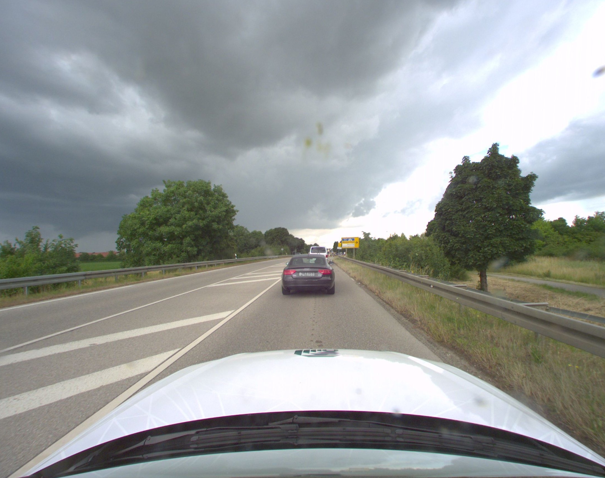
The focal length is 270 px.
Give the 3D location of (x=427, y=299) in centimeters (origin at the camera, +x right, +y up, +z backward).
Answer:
(296, -141, -618)

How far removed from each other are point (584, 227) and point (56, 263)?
263 ft

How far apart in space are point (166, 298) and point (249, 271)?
36.7 feet

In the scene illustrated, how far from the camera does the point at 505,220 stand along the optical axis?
13.5m

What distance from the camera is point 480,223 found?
13.9 meters

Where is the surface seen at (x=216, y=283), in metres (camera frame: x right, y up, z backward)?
(-4.07, -2.10, -12.83)

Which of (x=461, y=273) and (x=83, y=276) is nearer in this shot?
(x=83, y=276)

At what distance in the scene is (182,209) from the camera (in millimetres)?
27599

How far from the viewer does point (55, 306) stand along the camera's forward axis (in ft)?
26.5

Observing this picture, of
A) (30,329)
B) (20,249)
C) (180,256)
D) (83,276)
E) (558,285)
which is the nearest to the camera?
(30,329)

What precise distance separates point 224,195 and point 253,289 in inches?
895

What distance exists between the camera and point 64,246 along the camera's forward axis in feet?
43.0

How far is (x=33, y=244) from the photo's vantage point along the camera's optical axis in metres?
12.4

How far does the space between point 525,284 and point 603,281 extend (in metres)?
6.65

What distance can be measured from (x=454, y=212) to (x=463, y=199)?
841 millimetres

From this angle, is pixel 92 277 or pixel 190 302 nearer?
pixel 190 302

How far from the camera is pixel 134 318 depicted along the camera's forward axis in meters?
6.36

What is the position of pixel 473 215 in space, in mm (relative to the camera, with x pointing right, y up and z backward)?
(9333, 1267, -14364)

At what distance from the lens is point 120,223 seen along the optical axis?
98.9ft

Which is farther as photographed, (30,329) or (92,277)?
(92,277)

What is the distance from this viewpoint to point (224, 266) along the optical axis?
25.9 meters

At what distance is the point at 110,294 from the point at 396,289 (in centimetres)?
1030

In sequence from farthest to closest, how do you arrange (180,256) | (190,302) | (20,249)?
(180,256) → (20,249) → (190,302)
